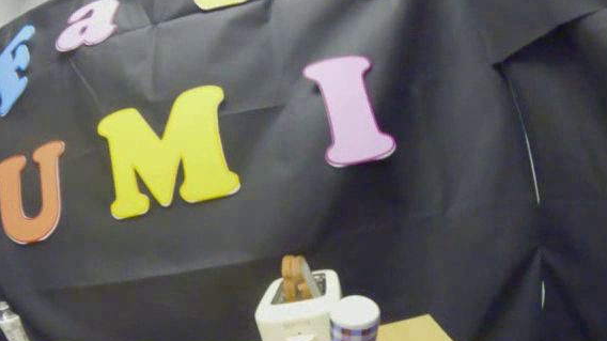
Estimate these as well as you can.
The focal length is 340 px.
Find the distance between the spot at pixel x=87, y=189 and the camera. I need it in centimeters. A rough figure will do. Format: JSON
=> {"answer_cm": 78}
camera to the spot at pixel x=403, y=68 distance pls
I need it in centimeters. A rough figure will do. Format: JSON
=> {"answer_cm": 81}
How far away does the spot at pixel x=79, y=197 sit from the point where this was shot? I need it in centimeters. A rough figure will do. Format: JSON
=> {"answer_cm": 78}
